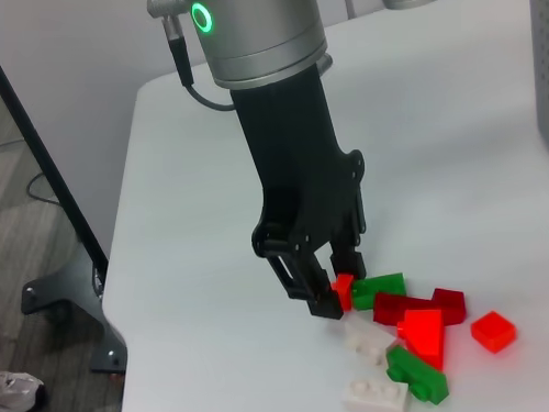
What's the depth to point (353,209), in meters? approx. 0.371 meters
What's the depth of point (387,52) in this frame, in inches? approx. 25.6 inches
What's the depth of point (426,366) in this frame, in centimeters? approx. 33.2 centimeters
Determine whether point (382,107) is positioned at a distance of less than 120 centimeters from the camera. yes
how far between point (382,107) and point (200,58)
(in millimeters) approx. 270 millimeters
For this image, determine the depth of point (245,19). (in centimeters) approx. 28.1 centimeters
